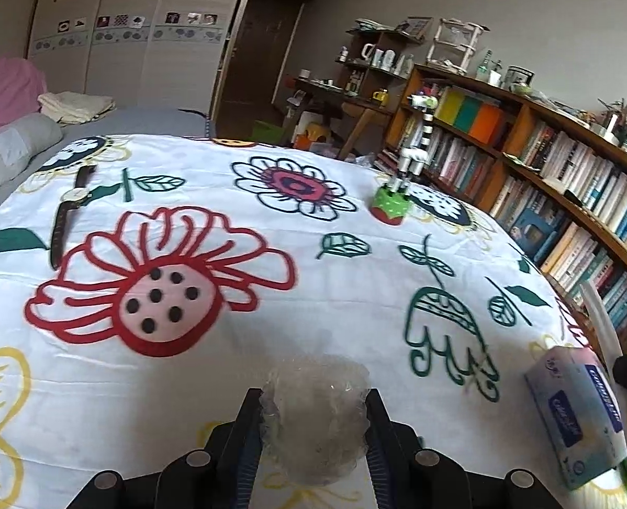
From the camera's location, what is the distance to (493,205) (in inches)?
45.39

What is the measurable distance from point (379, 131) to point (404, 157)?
65.67 inches

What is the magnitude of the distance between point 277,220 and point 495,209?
1.14 meters

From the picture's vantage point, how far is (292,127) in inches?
112.16

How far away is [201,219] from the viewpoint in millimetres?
276

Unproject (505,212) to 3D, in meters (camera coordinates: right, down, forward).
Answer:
(0.745, -0.194, 1.102)

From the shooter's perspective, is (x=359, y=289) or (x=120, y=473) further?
(x=359, y=289)

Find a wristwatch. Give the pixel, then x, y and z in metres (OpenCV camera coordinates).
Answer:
(70,207), at (-0.219, -0.055, 0.233)

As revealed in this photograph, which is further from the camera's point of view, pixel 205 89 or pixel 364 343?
pixel 205 89

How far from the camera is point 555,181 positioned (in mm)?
869

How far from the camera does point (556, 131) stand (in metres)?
0.88

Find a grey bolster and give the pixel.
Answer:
(0,155)

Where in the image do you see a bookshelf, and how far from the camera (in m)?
(575, 196), 0.799 m

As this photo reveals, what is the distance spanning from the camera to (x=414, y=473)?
65 mm

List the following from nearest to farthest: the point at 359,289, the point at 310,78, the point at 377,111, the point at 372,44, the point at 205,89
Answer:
the point at 359,289 → the point at 377,111 → the point at 372,44 → the point at 205,89 → the point at 310,78

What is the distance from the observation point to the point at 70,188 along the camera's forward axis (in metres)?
0.27

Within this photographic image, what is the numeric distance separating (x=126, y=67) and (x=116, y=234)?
137.84 inches

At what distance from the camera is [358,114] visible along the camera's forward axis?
5.590 feet

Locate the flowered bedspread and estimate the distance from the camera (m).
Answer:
[188,364], 0.164 m

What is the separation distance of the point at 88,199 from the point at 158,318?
0.18 m

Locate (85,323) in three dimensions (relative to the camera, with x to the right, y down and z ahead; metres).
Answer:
(-0.142, 0.036, 0.161)
